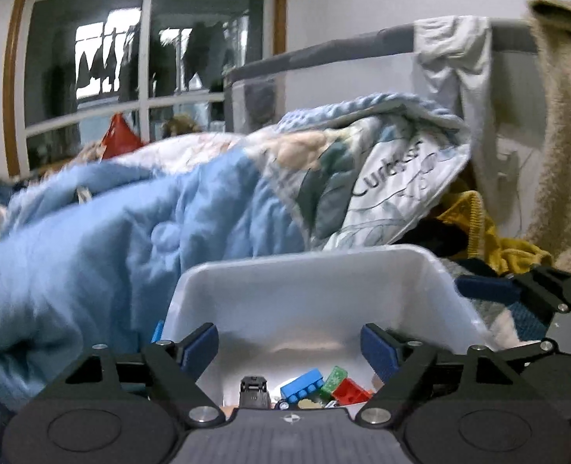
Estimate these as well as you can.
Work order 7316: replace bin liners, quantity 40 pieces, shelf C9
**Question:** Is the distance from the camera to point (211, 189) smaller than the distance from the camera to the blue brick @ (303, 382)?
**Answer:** nope

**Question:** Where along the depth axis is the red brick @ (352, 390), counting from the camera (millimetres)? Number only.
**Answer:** 275

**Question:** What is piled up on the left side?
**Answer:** light-blue bedding

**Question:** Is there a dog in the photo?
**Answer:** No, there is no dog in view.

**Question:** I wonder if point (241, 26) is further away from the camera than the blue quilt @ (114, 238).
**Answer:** yep

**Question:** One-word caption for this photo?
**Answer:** Gripper

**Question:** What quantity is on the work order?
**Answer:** 40 pieces

